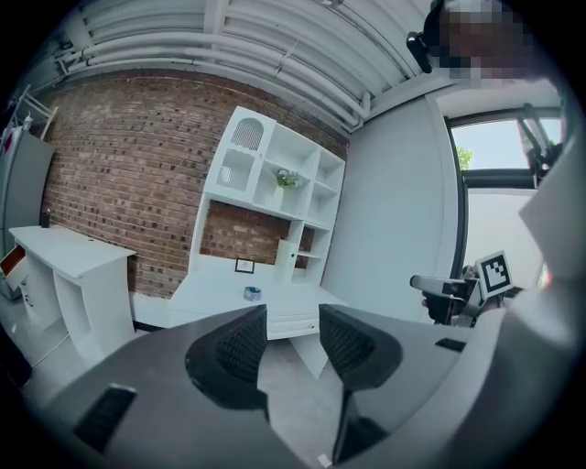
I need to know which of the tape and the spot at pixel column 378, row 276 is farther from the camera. spot at pixel column 378, row 276
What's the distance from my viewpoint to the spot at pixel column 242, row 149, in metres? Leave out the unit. 0.788
